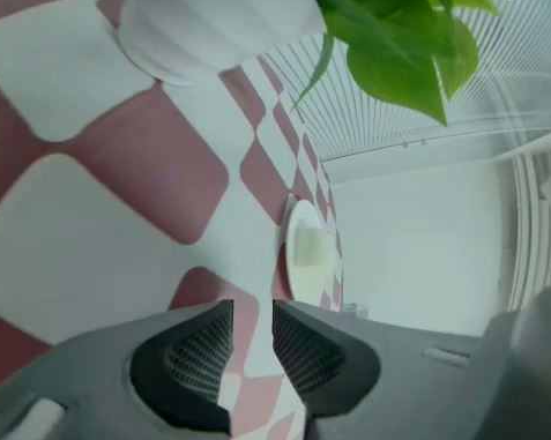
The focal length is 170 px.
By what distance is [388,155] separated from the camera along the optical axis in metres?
0.957

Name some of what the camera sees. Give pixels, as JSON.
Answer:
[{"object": "plate", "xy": [292, 228]}, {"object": "white pot", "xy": [211, 6]}]

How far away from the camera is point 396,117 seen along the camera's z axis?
19.92 inches

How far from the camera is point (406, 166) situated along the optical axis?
1351 millimetres

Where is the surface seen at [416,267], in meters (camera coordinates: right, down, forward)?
(1.615, 0.534, 1.682)

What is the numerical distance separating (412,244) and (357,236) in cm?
63.3

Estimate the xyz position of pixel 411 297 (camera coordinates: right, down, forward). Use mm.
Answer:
(1673, 931, 1748)

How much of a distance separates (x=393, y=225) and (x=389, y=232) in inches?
3.37

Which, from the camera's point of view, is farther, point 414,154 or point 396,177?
point 396,177

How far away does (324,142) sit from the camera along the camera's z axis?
690 mm

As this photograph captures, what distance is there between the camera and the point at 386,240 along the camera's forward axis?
1792 mm

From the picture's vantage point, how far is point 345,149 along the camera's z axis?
2.637 ft

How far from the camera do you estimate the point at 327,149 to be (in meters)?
0.780

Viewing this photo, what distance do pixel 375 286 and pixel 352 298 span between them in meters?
0.346

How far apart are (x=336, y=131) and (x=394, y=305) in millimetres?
2286

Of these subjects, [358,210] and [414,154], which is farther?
[358,210]

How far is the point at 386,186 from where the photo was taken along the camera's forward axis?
5.490 ft
